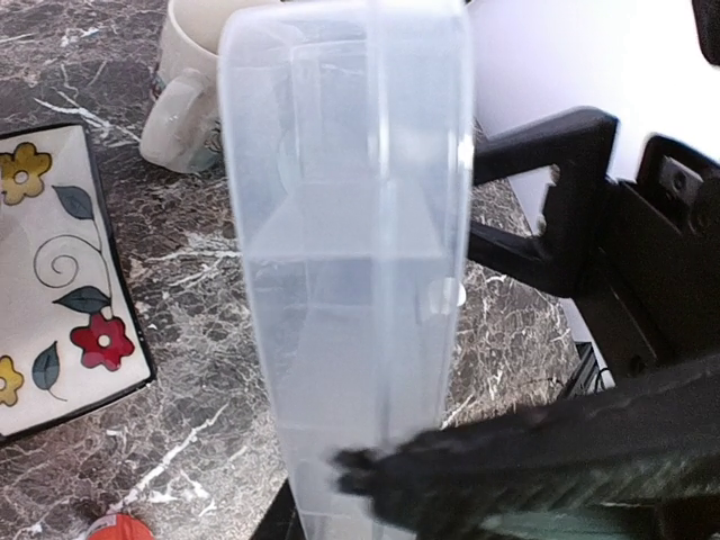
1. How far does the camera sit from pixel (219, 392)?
26.3 cm
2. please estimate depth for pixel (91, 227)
22.5 cm
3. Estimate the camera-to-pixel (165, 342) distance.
25.1 cm
